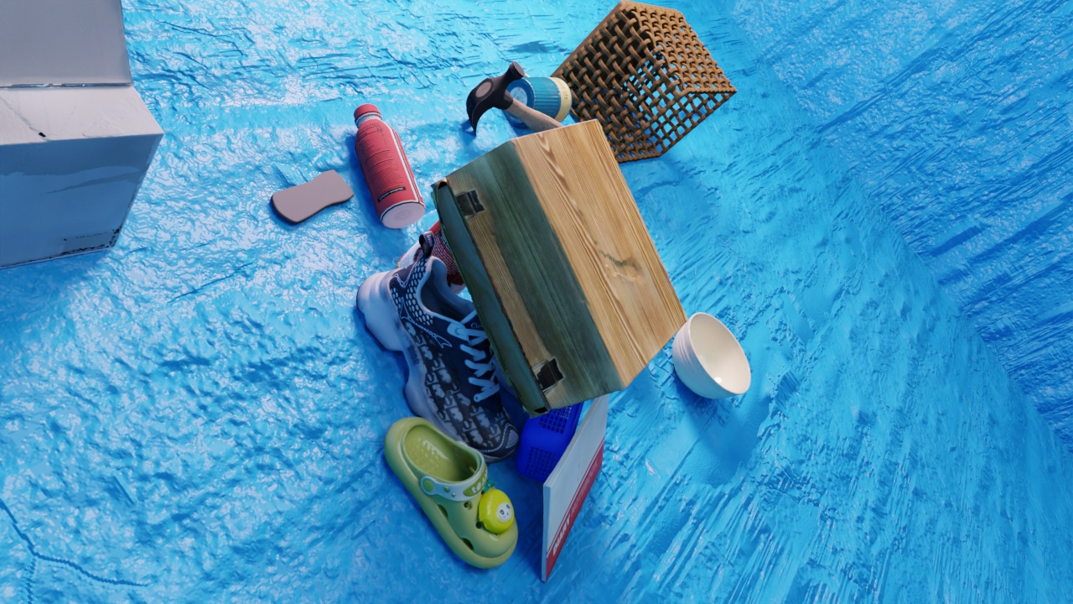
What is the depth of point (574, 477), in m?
0.909
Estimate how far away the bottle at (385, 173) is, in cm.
102.6
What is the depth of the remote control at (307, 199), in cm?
94.4
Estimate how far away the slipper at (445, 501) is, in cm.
82.4
